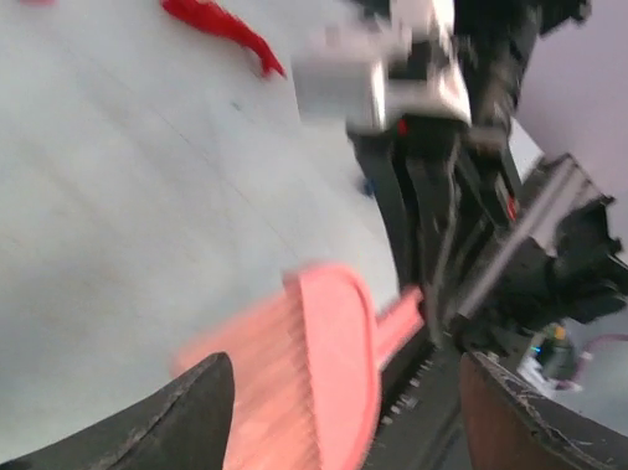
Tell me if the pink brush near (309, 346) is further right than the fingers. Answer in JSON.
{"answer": false}
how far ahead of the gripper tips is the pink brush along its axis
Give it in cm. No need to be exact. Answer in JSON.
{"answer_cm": 4}
